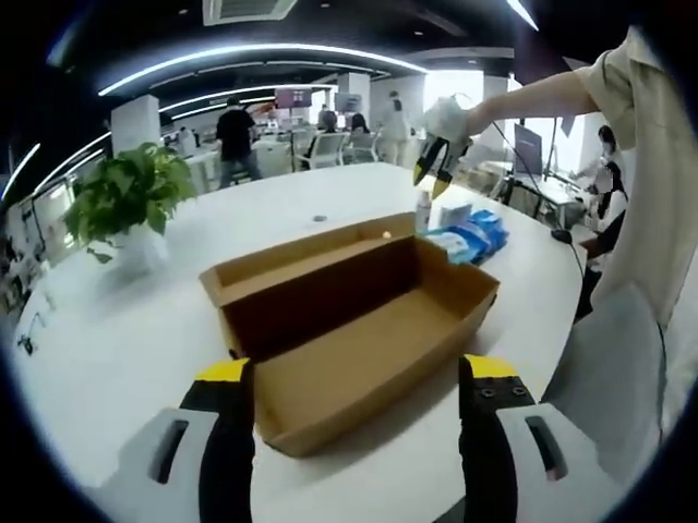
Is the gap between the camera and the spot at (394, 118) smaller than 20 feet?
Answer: yes
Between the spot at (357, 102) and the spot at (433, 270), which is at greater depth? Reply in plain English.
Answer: The spot at (357, 102) is further.
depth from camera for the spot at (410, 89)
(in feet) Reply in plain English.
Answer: 15.0 feet from the camera.
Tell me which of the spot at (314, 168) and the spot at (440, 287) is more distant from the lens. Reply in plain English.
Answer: The farther one is the spot at (314, 168).
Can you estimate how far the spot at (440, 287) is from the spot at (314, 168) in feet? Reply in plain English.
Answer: approx 8.4 feet
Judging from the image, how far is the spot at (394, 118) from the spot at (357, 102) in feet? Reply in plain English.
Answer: I get 2.2 feet.
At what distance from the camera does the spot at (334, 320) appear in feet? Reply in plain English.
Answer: Depth: 1.0 feet.
